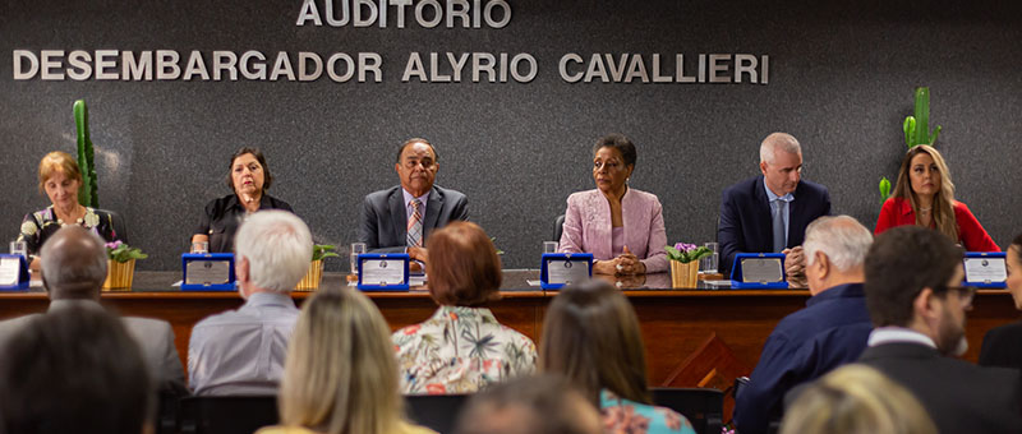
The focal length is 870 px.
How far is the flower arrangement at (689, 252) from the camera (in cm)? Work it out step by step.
Edges: (664, 248), (713, 253)
Physical span ~ 21.0 cm
Span in pixels = sqrt((713 - 664)**2 + (253 - 248)**2) = 49 px
Distance from the camera = focal length * physical span / span in pixels = 870 * 21.0 / 49 = 372.9 cm
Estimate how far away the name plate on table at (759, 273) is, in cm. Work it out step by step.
Edges: (730, 272), (785, 272)
Physical span ~ 22.7 cm
Span in pixels = 785 - 730 = 55 px
Distance from the camera = focal length * physical span / span in pixels = 870 * 22.7 / 55 = 359.1 cm
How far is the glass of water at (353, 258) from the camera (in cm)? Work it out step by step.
Edges: (358, 242), (356, 274)
Physical span ~ 13.6 cm
Span in pixels = sqrt((358 - 356)**2 + (274 - 242)**2) = 32 px
Distance from the camera = focal length * physical span / span in pixels = 870 * 13.6 / 32 = 369.8 cm
